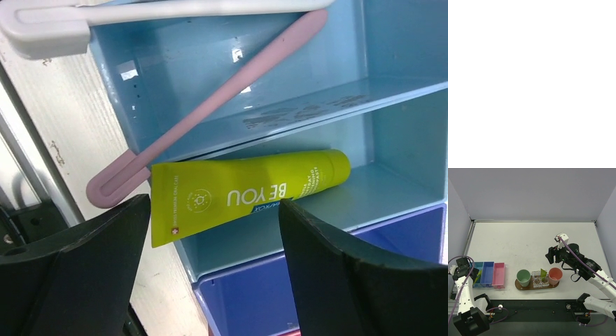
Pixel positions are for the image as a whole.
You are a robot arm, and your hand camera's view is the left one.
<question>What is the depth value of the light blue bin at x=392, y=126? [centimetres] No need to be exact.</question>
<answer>20 cm</answer>
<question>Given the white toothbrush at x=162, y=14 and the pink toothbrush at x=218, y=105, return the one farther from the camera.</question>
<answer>the pink toothbrush</answer>
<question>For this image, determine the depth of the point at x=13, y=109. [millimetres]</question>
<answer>188 mm</answer>
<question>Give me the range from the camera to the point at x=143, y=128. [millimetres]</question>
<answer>149 mm</answer>
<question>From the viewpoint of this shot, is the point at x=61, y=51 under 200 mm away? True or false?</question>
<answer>true</answer>
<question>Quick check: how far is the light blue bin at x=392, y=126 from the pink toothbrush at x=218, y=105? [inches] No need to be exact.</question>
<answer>5 in</answer>
